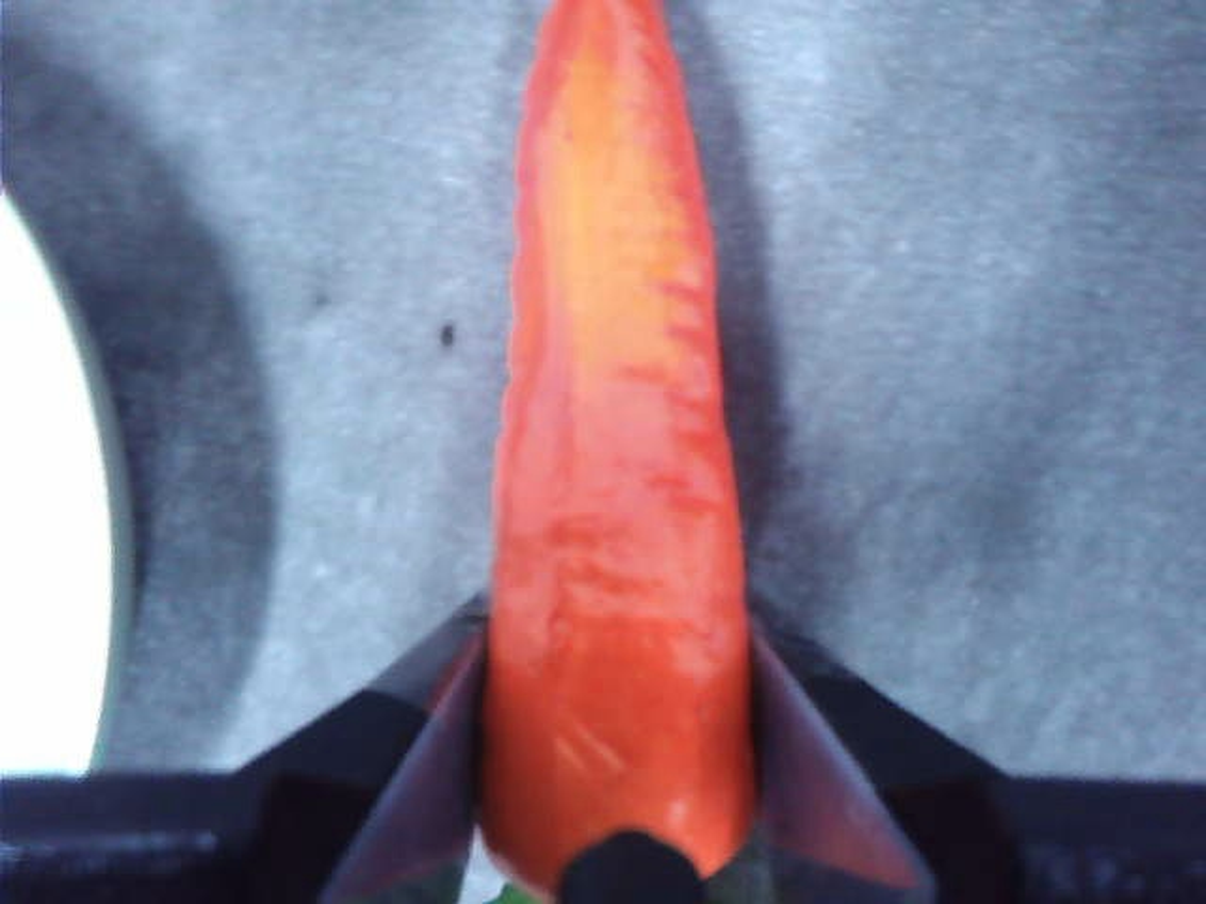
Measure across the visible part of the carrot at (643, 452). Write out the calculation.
Physical size ≈ 3.1 cm
Edges: (496, 452), (730, 452)
Apparent size = 730 - 496 = 234 px
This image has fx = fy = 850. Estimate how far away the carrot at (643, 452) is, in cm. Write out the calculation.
Distance from the camera = focal length · physical size / apparent size = 850 · 3.1 / 234 = 11.3 cm
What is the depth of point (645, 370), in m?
0.107
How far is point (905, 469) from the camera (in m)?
0.133
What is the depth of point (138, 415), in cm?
15.6
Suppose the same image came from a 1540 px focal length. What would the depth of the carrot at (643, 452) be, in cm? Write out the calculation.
Distance from the camera = focal length · physical size / apparent size = 1540 · 3.1 / 234 = 20.4 cm
